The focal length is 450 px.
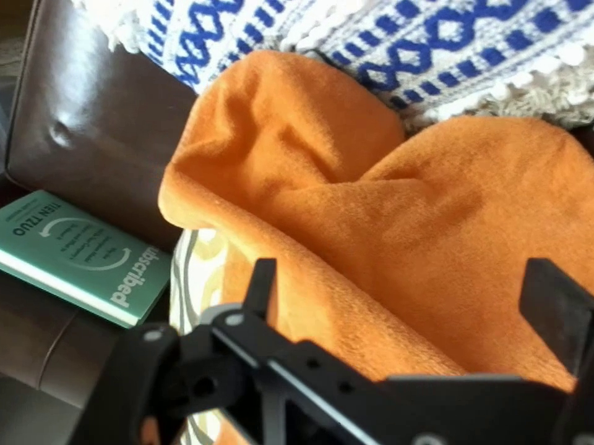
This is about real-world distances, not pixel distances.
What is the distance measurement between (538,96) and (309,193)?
0.656 ft

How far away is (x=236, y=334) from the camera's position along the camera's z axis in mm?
110

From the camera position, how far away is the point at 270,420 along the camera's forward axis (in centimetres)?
9.8

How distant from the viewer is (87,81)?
0.61 m

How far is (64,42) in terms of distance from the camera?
601mm

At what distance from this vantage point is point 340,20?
0.36 meters

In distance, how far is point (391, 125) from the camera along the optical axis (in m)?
0.42

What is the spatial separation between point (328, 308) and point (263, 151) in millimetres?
160

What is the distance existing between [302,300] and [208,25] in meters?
0.29

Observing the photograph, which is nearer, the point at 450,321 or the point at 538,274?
the point at 538,274

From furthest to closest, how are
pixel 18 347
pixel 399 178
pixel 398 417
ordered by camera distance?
pixel 18 347 > pixel 399 178 > pixel 398 417

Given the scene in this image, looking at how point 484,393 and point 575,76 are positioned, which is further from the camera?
point 575,76

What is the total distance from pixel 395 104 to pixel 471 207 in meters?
0.13

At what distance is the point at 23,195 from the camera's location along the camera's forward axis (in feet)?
2.31

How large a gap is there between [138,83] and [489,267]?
48.9 centimetres

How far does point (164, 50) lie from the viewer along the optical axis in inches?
19.72

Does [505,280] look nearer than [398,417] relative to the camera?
No

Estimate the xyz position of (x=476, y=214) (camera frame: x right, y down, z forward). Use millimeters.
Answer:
(146, -7, 364)

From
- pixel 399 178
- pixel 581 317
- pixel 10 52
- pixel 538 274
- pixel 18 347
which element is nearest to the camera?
pixel 581 317

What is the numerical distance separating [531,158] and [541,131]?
0.077 feet

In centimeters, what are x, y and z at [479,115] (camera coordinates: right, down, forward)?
(15.7, -9.2, 38.7)

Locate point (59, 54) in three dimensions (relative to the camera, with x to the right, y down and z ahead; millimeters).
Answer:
(-313, -223, 611)

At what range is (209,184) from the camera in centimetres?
38.0
